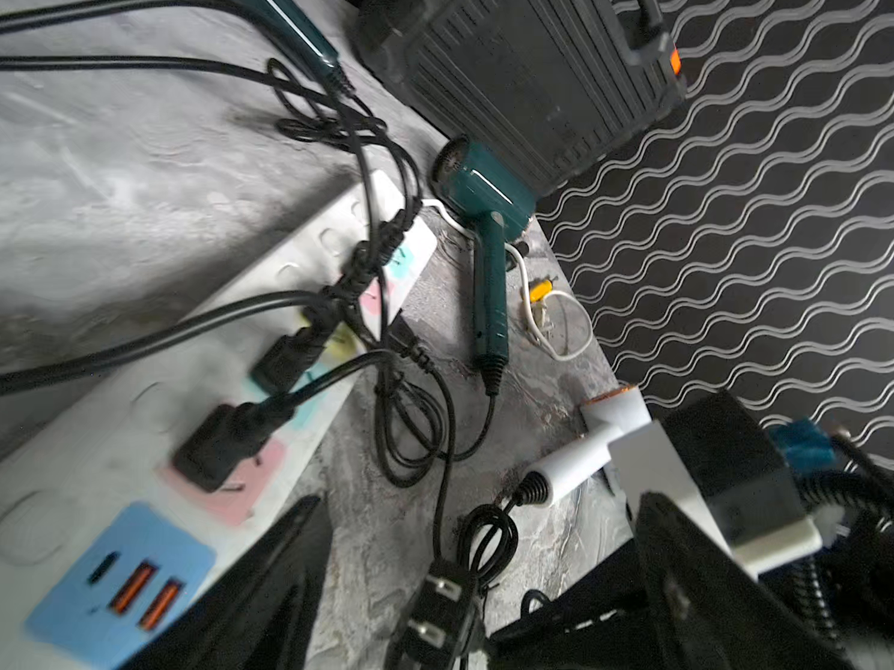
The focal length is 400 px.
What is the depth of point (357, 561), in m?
0.21
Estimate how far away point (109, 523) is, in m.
0.12
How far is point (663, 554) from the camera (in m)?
0.09
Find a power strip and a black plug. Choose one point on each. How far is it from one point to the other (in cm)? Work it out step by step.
Power strip: at (80, 526), depth ~ 11.9 cm
Black plug: at (237, 431), depth ~ 14.4 cm
Gap in the image plane ~ 3.6 cm
Depth gap = 14.4 - 11.9 = 2.5 cm
Distance = sqrt(gap in the image plane**2 + depth gap**2) = sqrt(3.6**2 + 2.5**2) = 4.4 cm
